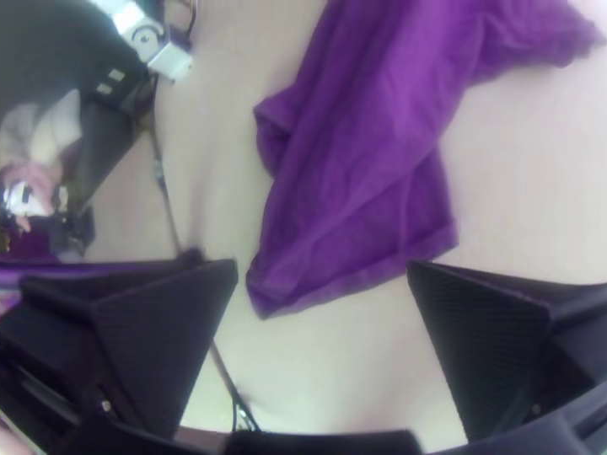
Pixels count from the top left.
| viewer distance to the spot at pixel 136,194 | 43.3 cm |
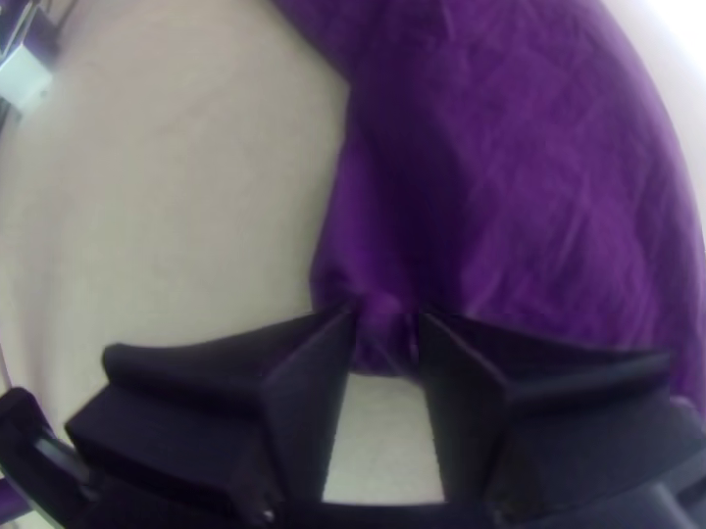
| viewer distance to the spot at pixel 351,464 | 13.9 cm |
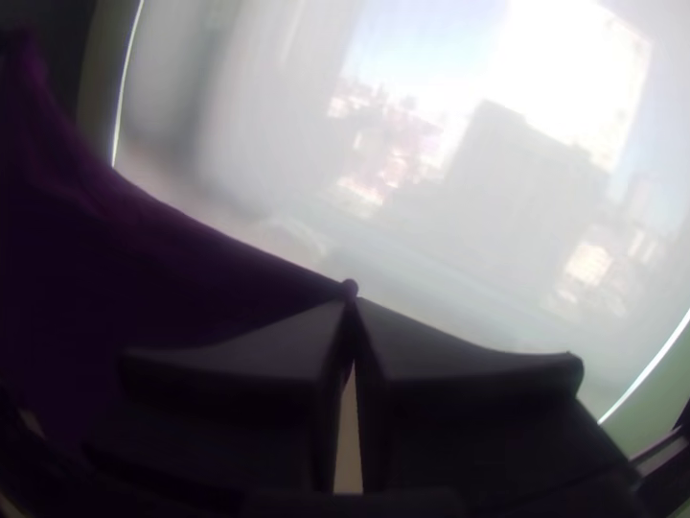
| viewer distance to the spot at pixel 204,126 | 78.5 cm |
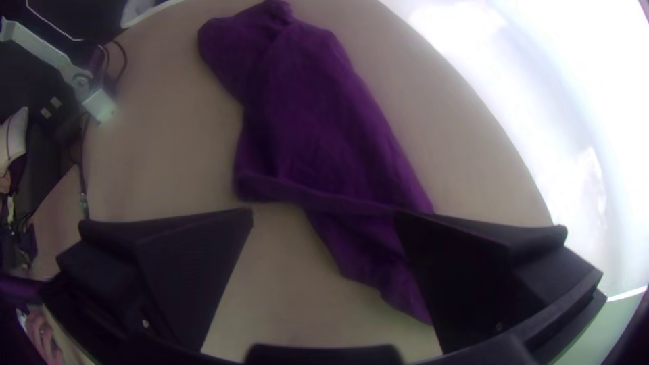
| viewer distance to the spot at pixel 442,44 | 53.5 cm |
